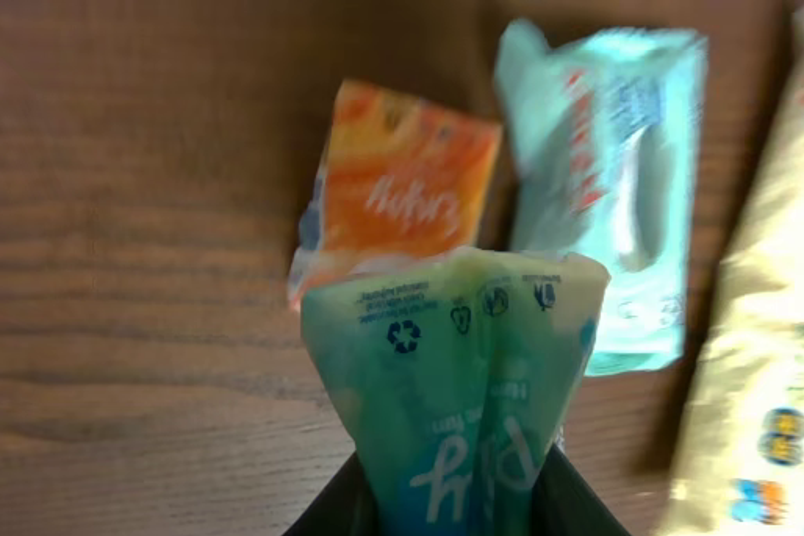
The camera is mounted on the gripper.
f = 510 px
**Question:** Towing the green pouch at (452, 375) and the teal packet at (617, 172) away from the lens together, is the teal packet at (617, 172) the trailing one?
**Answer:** No.

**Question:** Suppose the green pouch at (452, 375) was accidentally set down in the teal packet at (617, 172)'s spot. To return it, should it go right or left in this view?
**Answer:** Left.

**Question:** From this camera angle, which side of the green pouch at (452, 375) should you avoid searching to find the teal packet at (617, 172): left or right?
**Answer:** Left.

